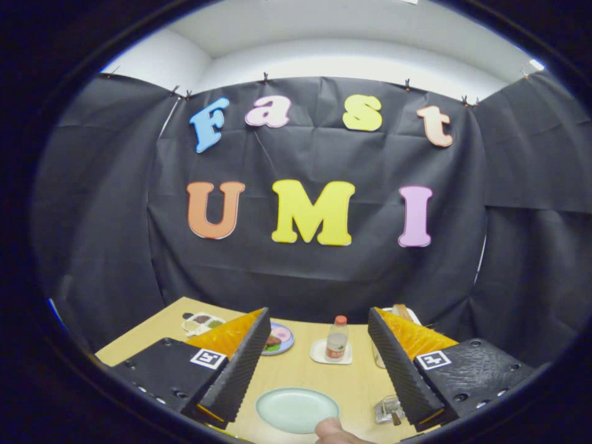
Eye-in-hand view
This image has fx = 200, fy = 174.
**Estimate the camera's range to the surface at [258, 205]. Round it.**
Approximately 91 cm.

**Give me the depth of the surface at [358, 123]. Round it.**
86 cm, roughly.

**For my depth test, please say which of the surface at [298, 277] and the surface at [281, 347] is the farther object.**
The more distant is the surface at [298, 277].

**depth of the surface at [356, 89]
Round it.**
Somewhere near 86 cm.

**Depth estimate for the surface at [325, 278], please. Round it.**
The depth is 84 cm.

